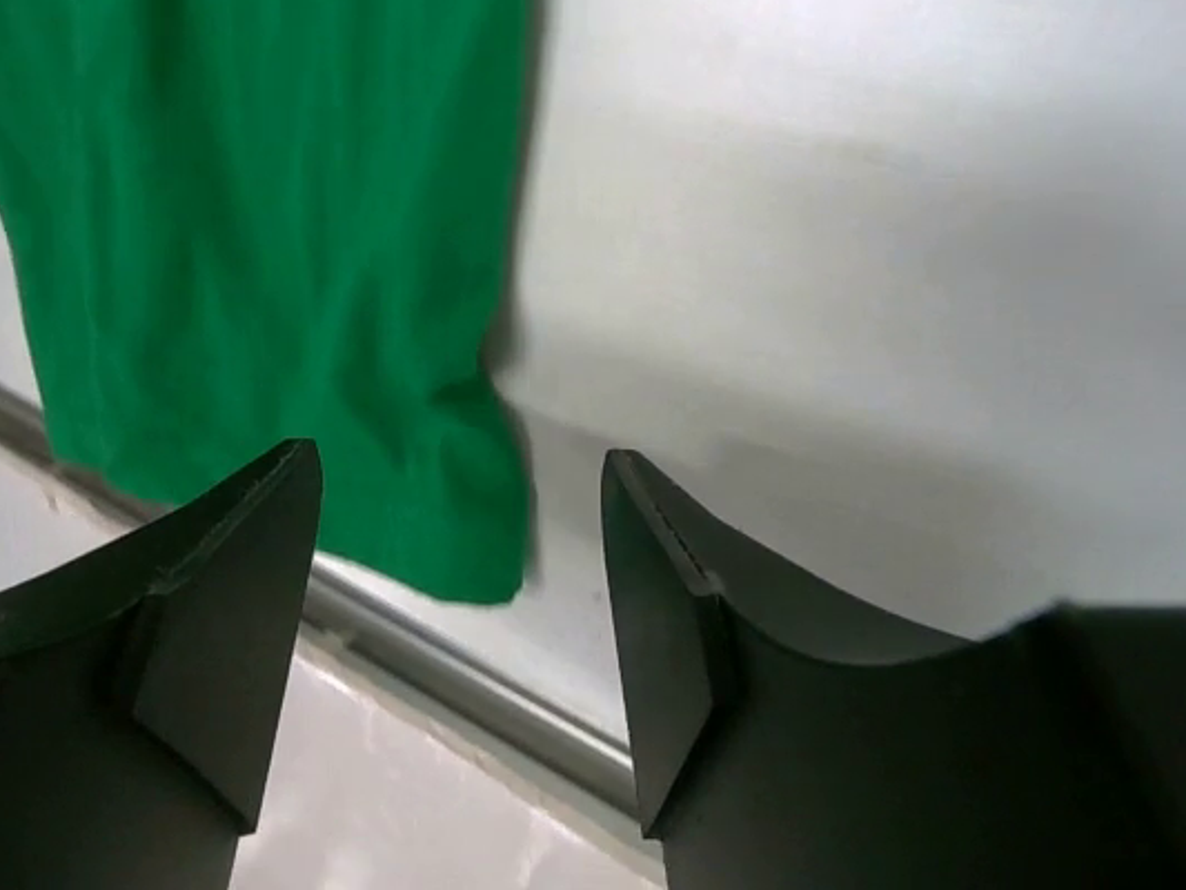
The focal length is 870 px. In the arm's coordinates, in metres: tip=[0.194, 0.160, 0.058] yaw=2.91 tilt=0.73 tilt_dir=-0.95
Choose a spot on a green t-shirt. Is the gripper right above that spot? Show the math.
Green t-shirt: pixel (239, 38)
Spot straight below the gripper: (588, 371)
Offset right in the image ≈ -0.092 m
Offset up in the image ≈ 0.063 m
Image right, in the arm's axes = (cos(yaw), sin(yaw)) = (cos(2.91), sin(2.91)) = (-0.973, 0.230)
Image up, in the arm's axes = (-sin(yaw), cos(yaw)) = (-0.230, -0.973)
Move = offset right · image right + offset up · image up = -0.092 · (-0.973, 0.230) + 0.063 · (-0.230, -0.973) = (0.075, -0.082) m
Goal = tip + move = (0.194, 0.160) + (0.075, -0.082) = (0.269, 0.078) m
Length of the move = √(0.075² + (-0.082)²) = 0.111 m
Lined up (within 0.02 m)? 0.111 ≥ 0.02, so no
